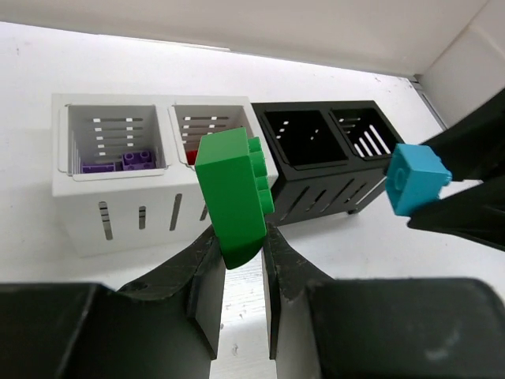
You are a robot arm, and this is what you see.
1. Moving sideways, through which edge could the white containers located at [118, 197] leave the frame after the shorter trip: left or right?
left
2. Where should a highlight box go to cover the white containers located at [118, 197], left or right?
left
